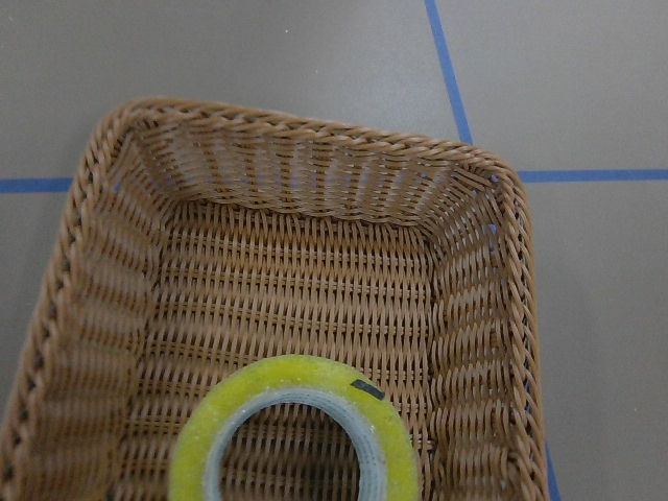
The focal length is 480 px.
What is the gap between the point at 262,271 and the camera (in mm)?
303

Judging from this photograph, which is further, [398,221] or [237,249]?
[398,221]

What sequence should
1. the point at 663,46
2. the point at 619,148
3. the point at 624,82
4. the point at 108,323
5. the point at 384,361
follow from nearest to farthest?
the point at 108,323, the point at 384,361, the point at 619,148, the point at 624,82, the point at 663,46

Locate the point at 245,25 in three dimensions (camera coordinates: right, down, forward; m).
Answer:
(-0.070, -0.180, 0.385)

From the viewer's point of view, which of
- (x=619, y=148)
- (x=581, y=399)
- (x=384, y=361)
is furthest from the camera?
(x=619, y=148)

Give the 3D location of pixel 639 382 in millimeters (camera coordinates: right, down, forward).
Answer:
(210, 89, 332)

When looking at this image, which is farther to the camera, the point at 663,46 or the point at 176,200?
the point at 663,46

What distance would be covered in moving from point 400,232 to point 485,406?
0.406 ft

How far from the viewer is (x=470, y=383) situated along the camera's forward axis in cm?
26.8

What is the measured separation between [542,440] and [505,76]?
0.304m

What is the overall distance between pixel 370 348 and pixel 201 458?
0.373ft

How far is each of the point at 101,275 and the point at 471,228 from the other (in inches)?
8.34

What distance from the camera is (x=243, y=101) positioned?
1.180ft

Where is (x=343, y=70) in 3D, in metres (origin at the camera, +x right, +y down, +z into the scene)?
(0.008, -0.145, 0.386)

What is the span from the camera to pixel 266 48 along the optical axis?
0.380 meters

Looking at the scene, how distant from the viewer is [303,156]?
286 millimetres

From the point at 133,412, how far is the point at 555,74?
42.2 centimetres

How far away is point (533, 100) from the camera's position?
0.409 meters

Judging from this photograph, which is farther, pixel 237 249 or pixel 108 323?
pixel 237 249

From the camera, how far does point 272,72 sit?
37.3cm

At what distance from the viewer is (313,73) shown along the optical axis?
1.245 feet

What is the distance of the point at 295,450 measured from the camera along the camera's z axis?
0.272 m

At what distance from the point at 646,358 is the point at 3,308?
41.7 centimetres
